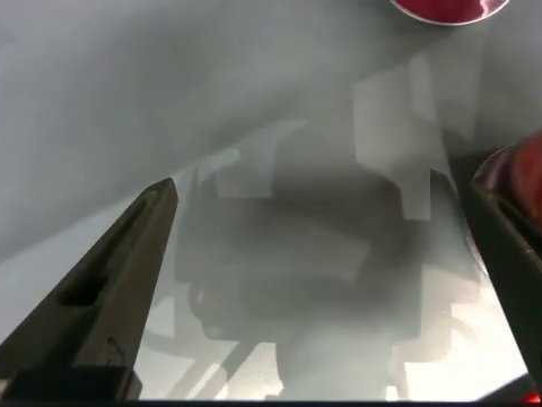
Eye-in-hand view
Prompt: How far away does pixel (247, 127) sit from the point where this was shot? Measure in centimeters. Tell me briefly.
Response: Pixel (247, 127) has a depth from the camera of 15 centimeters.

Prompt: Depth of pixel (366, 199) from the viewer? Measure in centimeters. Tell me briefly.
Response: Pixel (366, 199) sits 14 centimeters from the camera.

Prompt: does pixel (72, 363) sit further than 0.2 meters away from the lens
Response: No

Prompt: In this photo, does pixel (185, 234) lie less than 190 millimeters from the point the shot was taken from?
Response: Yes

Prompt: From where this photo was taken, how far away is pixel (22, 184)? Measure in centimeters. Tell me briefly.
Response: From the lens, pixel (22, 184) is about 16 centimeters away.

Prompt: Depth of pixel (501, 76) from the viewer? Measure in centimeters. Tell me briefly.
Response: In this image, the depth of pixel (501, 76) is roughly 14 centimeters.

